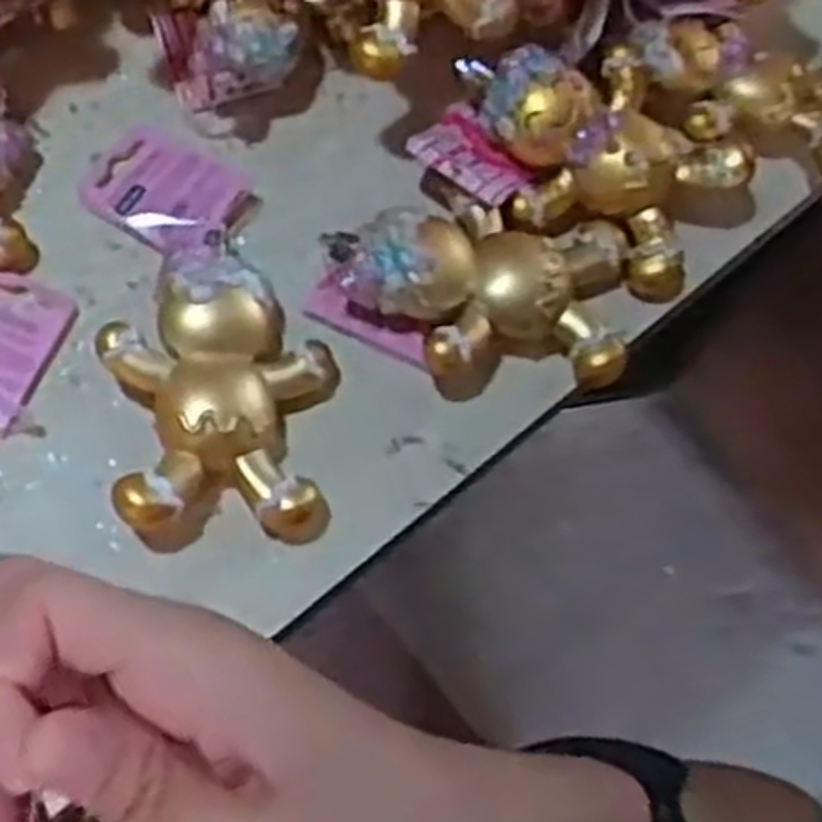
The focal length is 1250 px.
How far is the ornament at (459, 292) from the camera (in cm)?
48.6
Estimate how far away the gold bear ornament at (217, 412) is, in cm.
46.6
